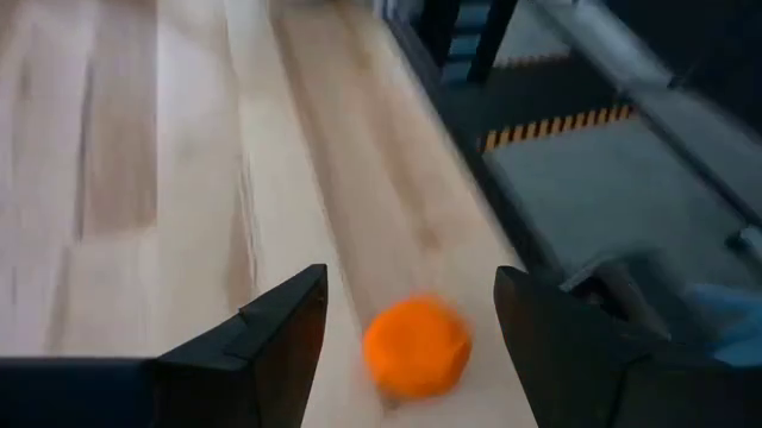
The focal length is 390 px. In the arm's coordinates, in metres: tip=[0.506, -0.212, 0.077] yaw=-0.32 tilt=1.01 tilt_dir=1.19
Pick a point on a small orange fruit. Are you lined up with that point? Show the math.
Small orange fruit: at (417, 344)
Going straight down, the gripper lands at: (396, 351)
Offset right in the image ~ 0.009 m
Offset up in the image ~ 0.003 m
Image right, in the arm's axes = (cos(yaw), sin(yaw)) = (cos(-0.32), sin(-0.32)) = (0.949, -0.315)
Image up, in the arm's axes = (-sin(yaw), cos(yaw)) = (0.315, 0.949)
Move = offset right * image right + offset up * image up = 0.009 * (0.949, -0.315) + 0.003 * (0.315, 0.949) = (0.009, 0.000) m
New position = tip + move = (0.506, -0.212) + (0.009, 0.000) = (0.515, -0.212) m
Length of the move = sqrt(0.009**2 + 0.000**2) = 0.009 m
Lined up (within 0.02 m)? 0.009 < 0.02, so yes
